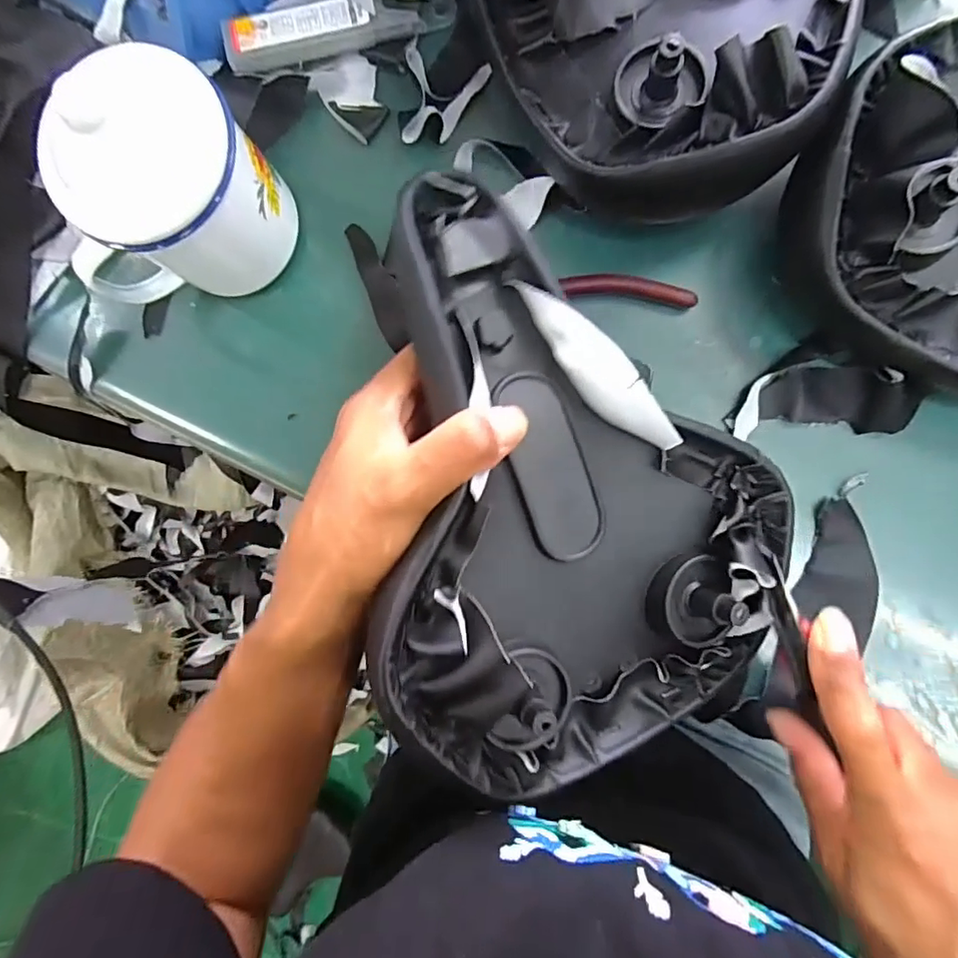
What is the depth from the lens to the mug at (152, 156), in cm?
26.8
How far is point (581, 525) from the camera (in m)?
0.201
